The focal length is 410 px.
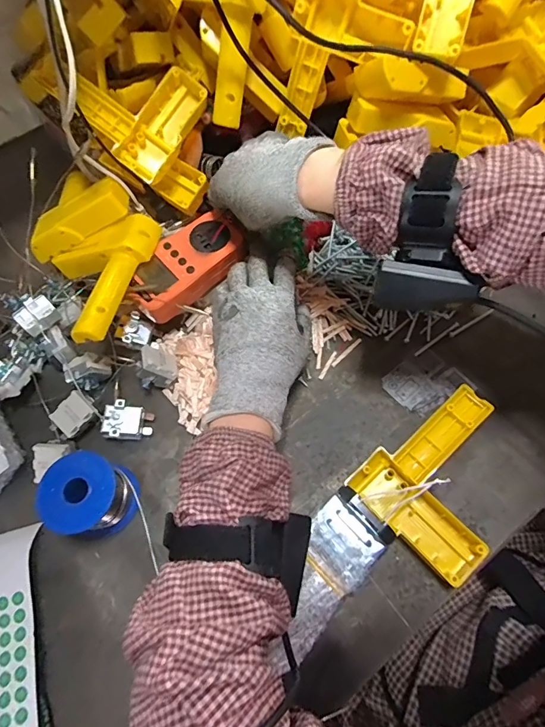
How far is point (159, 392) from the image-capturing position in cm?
42.7

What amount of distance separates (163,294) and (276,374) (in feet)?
0.476

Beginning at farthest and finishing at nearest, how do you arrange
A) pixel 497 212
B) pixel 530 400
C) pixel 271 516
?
pixel 530 400
pixel 271 516
pixel 497 212

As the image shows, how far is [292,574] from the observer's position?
0.295 m

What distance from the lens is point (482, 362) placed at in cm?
42.6

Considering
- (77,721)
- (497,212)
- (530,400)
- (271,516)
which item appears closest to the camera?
(497,212)

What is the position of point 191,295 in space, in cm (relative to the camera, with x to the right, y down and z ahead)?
(-8.1, -6.8, 41.2)

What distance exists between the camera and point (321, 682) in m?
0.307

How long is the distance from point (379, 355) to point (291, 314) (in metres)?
0.126

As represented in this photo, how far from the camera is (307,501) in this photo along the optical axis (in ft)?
1.242

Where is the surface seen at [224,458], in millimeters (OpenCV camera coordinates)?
(-32, 64, 276)

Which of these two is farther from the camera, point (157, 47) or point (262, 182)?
point (157, 47)

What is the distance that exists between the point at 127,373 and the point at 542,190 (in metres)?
0.381

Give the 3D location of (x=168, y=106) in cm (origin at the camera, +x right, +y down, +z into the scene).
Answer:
(-11.1, -27.3, 43.2)

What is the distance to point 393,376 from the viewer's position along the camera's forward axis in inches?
16.60

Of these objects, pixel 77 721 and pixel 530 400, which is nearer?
pixel 77 721

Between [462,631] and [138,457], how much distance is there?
1.274ft

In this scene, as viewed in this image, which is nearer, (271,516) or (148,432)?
(271,516)

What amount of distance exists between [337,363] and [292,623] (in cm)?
23.8

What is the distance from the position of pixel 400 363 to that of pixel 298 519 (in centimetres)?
20.1

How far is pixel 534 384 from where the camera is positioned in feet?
1.350

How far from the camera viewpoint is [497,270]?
257 mm

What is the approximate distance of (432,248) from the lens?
28.4 cm
